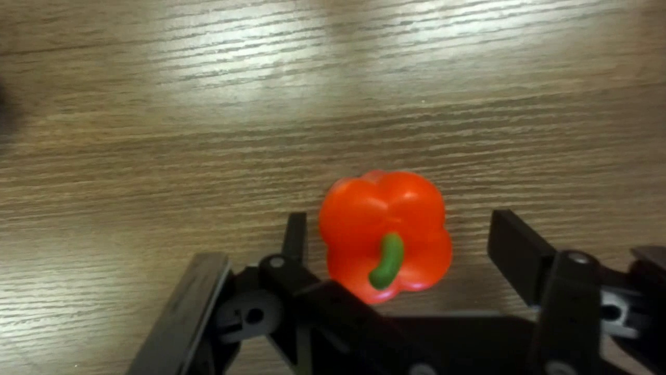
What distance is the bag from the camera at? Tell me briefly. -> I don't see any bag in this image.
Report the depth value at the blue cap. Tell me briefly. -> I can't answer that: there isn't a blue cap in the photo.
